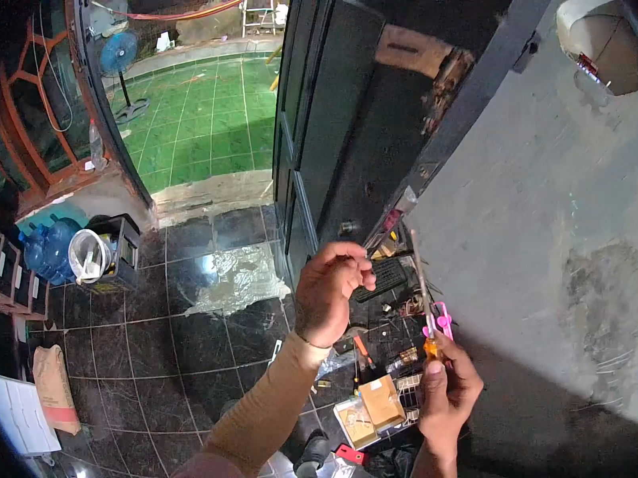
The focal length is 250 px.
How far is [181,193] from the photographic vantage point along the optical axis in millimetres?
1394

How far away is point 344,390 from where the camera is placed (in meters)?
1.034

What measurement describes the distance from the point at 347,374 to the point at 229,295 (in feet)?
2.343

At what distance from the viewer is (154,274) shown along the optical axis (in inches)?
45.76

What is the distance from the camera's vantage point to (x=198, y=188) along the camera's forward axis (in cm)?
144.4

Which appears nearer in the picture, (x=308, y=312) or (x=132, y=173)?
(x=308, y=312)

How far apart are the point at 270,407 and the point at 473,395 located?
232mm

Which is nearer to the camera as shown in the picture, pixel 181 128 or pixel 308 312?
pixel 308 312

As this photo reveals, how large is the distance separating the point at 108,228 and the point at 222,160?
1.367m

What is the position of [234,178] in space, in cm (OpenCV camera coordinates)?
(-55.8, -39.7, 152.2)

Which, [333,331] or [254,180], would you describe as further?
[254,180]

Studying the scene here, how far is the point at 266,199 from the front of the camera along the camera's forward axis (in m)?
1.490

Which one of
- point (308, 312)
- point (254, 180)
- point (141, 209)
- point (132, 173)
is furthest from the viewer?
point (254, 180)

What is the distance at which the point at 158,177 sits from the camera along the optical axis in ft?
4.712

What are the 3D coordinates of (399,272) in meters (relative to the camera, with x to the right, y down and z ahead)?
(0.474, 0.198, 1.390)

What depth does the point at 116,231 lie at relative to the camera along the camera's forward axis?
1.571 meters

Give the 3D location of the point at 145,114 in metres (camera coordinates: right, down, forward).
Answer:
(-1.744, -1.240, 1.755)

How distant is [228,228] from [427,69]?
1387 mm

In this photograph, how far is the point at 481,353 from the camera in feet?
3.262

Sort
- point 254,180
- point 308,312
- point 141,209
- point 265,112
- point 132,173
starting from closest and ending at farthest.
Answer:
point 308,312
point 132,173
point 141,209
point 254,180
point 265,112

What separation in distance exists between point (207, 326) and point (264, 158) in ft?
3.899

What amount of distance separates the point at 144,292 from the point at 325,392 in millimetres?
1104

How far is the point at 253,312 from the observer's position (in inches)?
46.49
